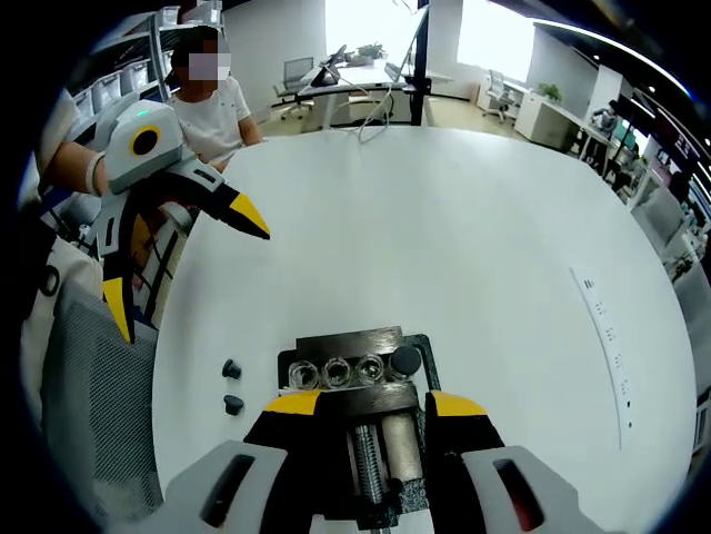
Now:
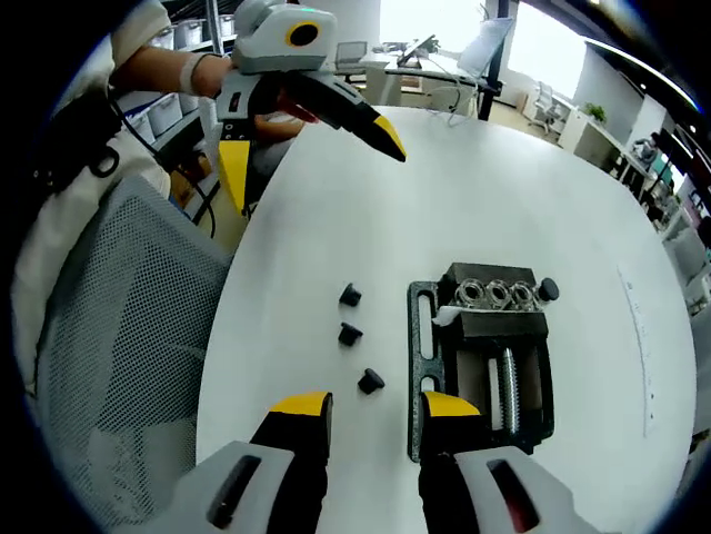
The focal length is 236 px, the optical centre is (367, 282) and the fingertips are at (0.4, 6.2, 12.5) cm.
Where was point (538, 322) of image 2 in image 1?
[396, 394]
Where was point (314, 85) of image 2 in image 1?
[178, 179]
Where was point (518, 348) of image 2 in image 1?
[375, 423]
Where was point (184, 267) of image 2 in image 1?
[124, 350]
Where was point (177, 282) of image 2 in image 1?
[122, 363]
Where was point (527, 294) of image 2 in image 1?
[379, 365]
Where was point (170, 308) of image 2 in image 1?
[121, 385]
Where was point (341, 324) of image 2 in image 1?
[225, 398]
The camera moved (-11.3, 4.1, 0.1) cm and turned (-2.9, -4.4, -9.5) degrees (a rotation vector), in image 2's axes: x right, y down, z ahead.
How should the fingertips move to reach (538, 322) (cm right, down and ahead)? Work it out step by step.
In image 1: (396, 394)
Lens distortion: too large to triangulate
Estimated depth ≈ 14.7 cm
Right of the camera ≈ 13.3 cm
Down from the camera ≈ 3.1 cm
From the fingertips = (right, down, depth) − fingertips = (13.3, 3.1, 14.7) − (0.4, 6.2, 12.5) = (12.9, -3.1, 2.2) cm
Between the fingers? no
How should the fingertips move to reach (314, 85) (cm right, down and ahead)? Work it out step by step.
In image 1: (178, 179)
Lens distortion: too large to triangulate
Estimated depth ≈ 15.3 cm
Right of the camera ≈ -4.7 cm
Down from the camera ≈ -17.8 cm
From the fingertips = (right, down, depth) − fingertips = (-4.7, -17.8, 15.3) − (0.4, 6.2, 12.5) = (-5.1, -24.0, 2.8) cm
Between the fingers? no
